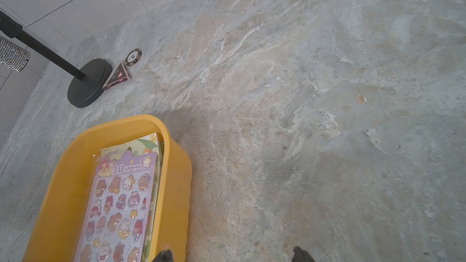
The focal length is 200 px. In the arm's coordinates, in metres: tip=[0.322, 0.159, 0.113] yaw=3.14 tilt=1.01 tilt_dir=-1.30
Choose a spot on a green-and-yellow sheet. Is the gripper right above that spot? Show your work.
Green-and-yellow sheet: pixel (139, 143)
Going straight down, the gripper lands at: (276, 257)
Gap right in the picture ≈ -0.157 m
Gap up in the picture ≈ 0.119 m
Picture right, in the arm's axes = (cos(yaw), sin(yaw)) = (cos(3.14), sin(3.14)) = (-1.000, 0.002)
Picture up, in the arm's axes = (-sin(yaw), cos(yaw)) = (-0.002, -1.000)
Move = gap right × picture right + gap up × picture up = -0.157 × (-1.000, 0.002) + 0.119 × (-0.002, -1.000) = (0.157, -0.119) m
Goal = tip + move = (0.322, 0.159) + (0.157, -0.119) = (0.479, 0.040) m
Length of the move = √(0.157² + (-0.119)²) = 0.197 m
Lined up (within 0.02 m)? 0.197 ≥ 0.02, so no
